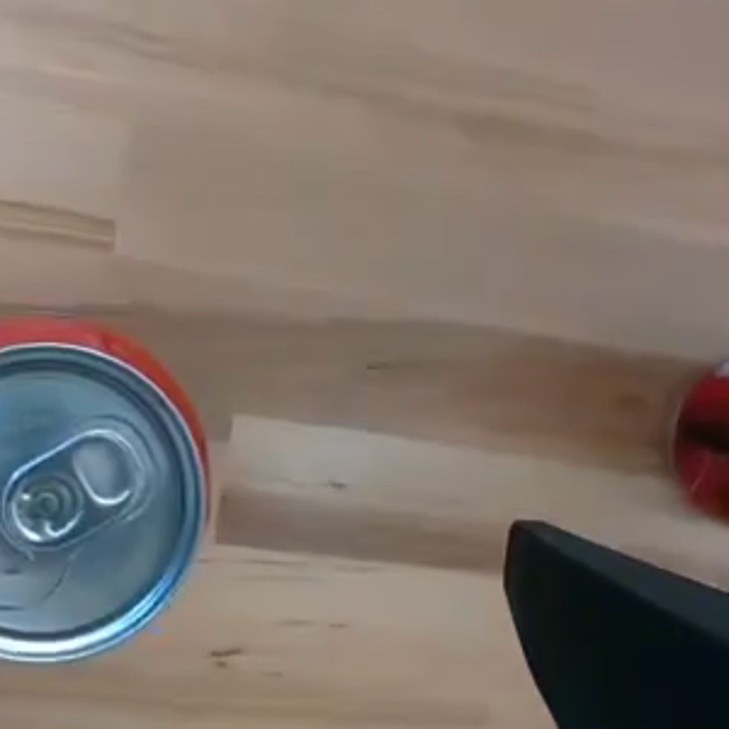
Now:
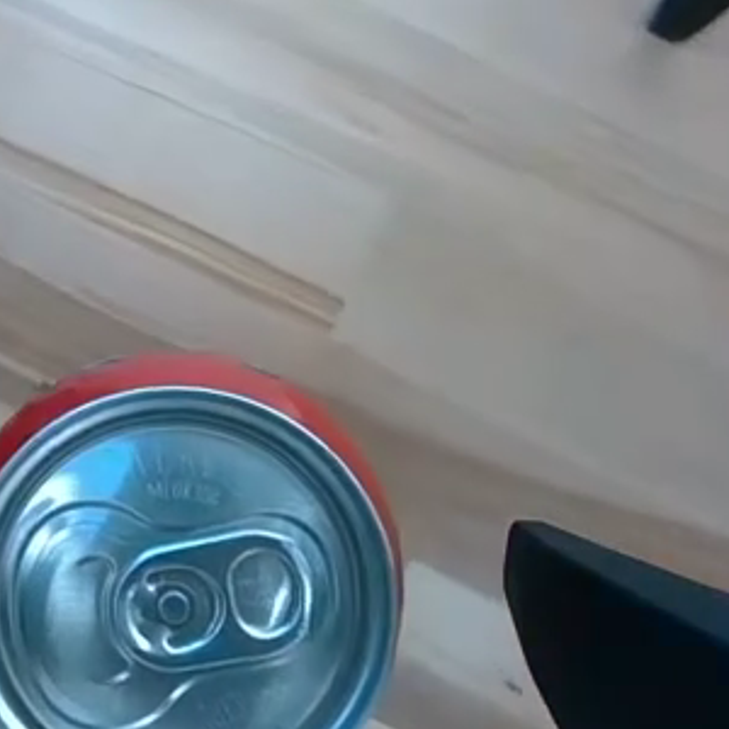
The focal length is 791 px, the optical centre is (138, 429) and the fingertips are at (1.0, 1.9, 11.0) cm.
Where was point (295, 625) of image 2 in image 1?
[133, 488]
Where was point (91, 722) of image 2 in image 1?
[16, 604]
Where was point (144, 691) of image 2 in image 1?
[46, 568]
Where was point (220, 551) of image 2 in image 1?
[66, 455]
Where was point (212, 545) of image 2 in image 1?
[59, 453]
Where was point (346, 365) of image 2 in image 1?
[132, 274]
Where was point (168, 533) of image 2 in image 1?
[26, 455]
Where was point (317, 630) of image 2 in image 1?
[150, 486]
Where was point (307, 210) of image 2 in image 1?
[58, 152]
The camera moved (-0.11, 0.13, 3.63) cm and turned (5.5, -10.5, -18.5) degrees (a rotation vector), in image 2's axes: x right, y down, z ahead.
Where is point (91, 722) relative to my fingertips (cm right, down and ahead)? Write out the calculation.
In image 1: (16, 604)
Lens distortion: small
Without the rotation = (16, 604) rotated by (-5.5, 10.5, 18.5) degrees = (97, 655)
Disparity in y = 655 - 722 = -67 px
Pixels from centre = 655 - 429 = 226 px
Depth = (focal length * move down - pixels from centre * move ahead) / disparity = (791 * 0.13 - 226 * 3.63) / (-67) = (102.83 - 820.38) / (-67) = -717.55 / (-67) = 10.7 cm
Right of the camera = (x - centre x) * depth / focal length = (91 - 138) * 10.7 / 791 = -0.6 cm
Down from the camera = (y - centre y) * depth / focal length = (722 - 429) * 10.7 / 791 = 4.0 cm
From the fingertips = (right, down, depth) - fingertips = (-0.6, 4.0, 10.7) - (1.0, 1.9, 11.0) = (-1.6, 2.1, -0.3) cm
Between the fingers? no
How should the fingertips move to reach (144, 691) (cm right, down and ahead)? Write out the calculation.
In image 1: (46, 568)
Lens distortion: small
Without the rotation = (46, 568) rotated by (-5.5, 10.5, 18.5) degrees = (137, 631)
Disparity in y = 631 - 691 = -60 px
Pixels from centre = 631 - 429 = 202 px
Depth = (focal length * move down - pixels from centre * move ahead) / disparity = (791 * 0.13 - 202 * 3.63) / (-60) = (102.83 - 733.26) / (-60) = -630.43 / (-60) = 10.5 cm
Right of the camera = (x - centre x) * depth / focal length = (144 - 138) * 10.5 / 791 = 0.1 cm
Down from the camera = (y - centre y) * depth / focal length = (691 - 429) * 10.5 / 791 = 3.5 cm
From the fingertips = (right, down, depth) - fingertips = (0.1, 3.5, 10.5) - (1.0, 1.9, 11.0) = (-0.9, 1.6, -0.5) cm
Between the fingers? maybe
